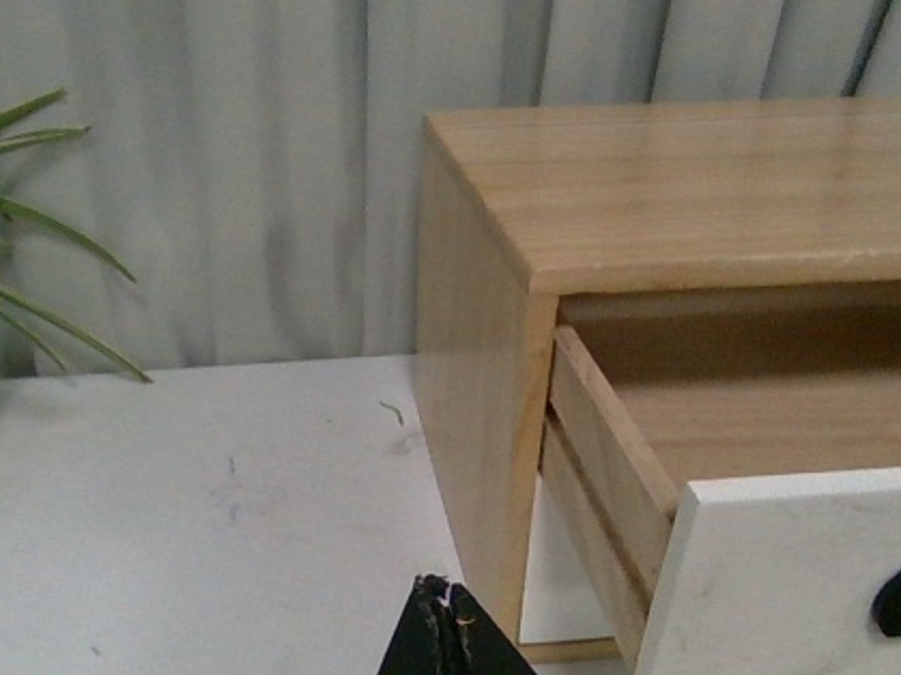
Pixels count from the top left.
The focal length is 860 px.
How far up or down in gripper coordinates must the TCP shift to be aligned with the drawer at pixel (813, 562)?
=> Move the gripper 0.079 m down.
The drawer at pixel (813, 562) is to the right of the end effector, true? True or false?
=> True.
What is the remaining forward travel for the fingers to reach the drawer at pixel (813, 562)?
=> 0.096 m along the approach axis.
